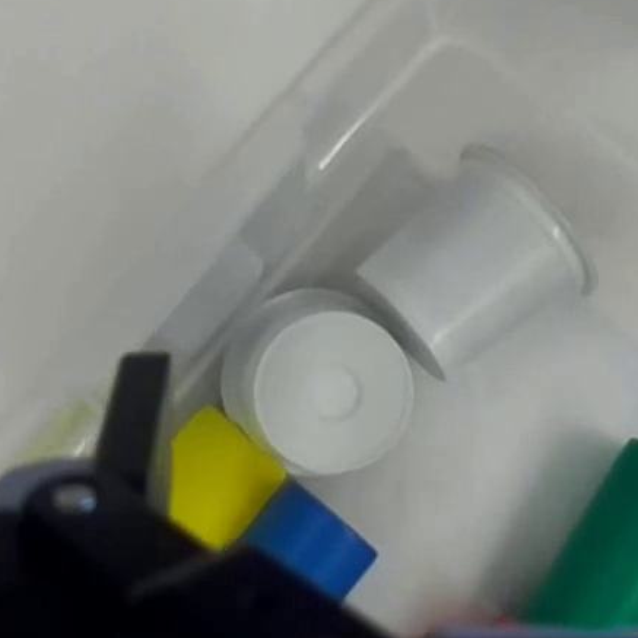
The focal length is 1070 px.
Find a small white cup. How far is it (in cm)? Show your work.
Pixel: (478, 260)
Edge pixels: (424, 206), (516, 325)
Size in the image = sqrt((516 - 424)^2 + (325 - 206)^2) = 150 px
Real size: about 3.8 cm
Depth = focal length * real size / size in the image = 1070 * 3.8 / 150 = 27.1 cm
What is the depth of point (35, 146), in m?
0.30
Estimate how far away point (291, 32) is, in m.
0.31
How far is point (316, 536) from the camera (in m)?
0.26
